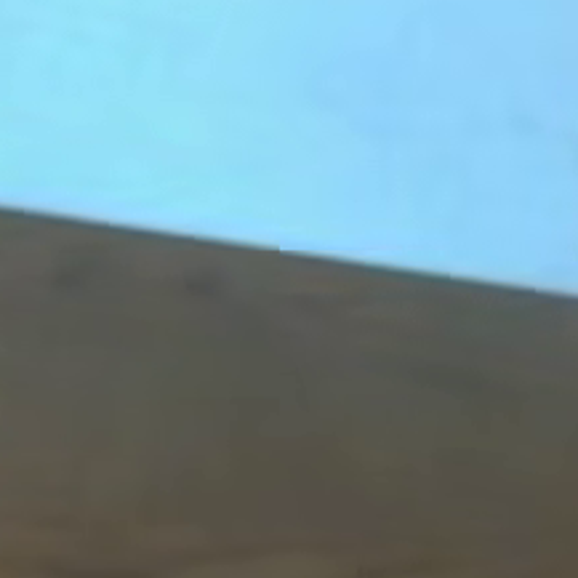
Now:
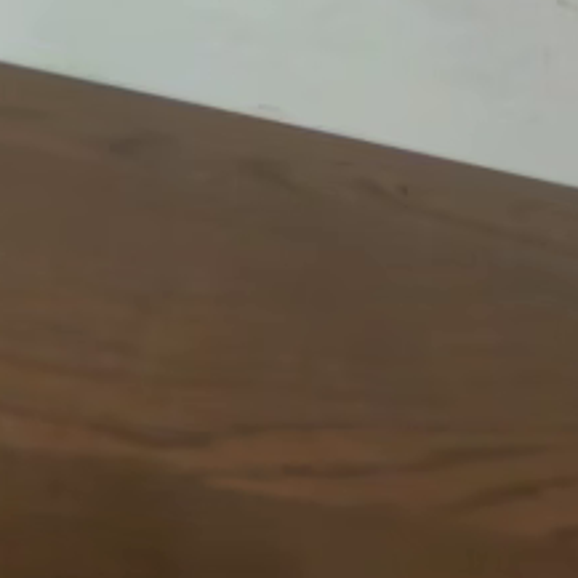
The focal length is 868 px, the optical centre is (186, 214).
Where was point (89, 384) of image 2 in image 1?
[45, 527]
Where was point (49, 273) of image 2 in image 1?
[5, 416]
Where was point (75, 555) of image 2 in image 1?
out of view
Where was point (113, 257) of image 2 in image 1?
[66, 394]
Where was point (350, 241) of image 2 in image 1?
[289, 358]
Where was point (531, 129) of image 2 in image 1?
[456, 232]
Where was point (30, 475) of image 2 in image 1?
out of view
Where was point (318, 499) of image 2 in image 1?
out of view
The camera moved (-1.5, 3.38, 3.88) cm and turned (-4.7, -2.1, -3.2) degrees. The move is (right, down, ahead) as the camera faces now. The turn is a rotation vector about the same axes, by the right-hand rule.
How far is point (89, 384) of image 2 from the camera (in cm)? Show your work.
Same point in image 1: (45, 527)
Lens distortion: small
Without the rotation = (45, 527) rotated by (4.7, 2.1, 3.2) degrees = (66, 440)
Parallax in y = 440 − 384 = 56 px
Pixels from centre = 440 − 214 = 226 px
Depth = (focal length × move down − pixels from centre × move ahead) / parallax = (868 × 3.38 − 226 × 3.88) / 56 = (2933.84 − 876.88) / 56 = 2056.96 / 56 = 36.7 cm
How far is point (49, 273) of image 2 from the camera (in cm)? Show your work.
Same point in image 1: (5, 416)
Lens distortion: small
Without the rotation = (5, 416) rotated by (4.7, 2.1, 3.2) degrees = (32, 332)
Parallax in y = 332 − 273 = 59 px
Pixels from centre = 332 − 214 = 118 px
Depth = (focal length × move down − pixels from centre × move ahead) / parallax = (868 × 3.38 − 118 × 3.88) / 59 = (2933.84 − 457.84) / 59 = 2476 / 59 = 42.0 cm
